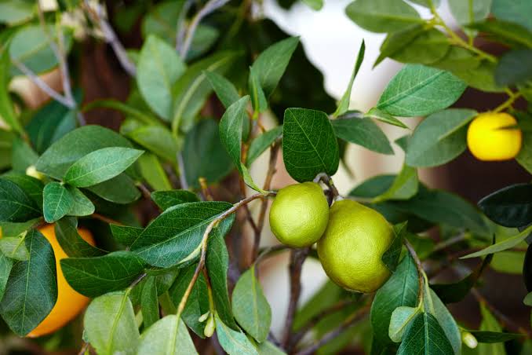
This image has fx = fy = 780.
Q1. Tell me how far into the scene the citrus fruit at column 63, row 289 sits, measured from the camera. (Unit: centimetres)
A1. Around 57.9cm

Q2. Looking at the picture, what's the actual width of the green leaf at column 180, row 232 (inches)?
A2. Around 1.4in

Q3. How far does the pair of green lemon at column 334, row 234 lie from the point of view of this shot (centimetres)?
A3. Around 51.9cm

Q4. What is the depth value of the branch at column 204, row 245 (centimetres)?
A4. Around 49.2cm

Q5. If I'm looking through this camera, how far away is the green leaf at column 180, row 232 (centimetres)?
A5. Around 50.4cm

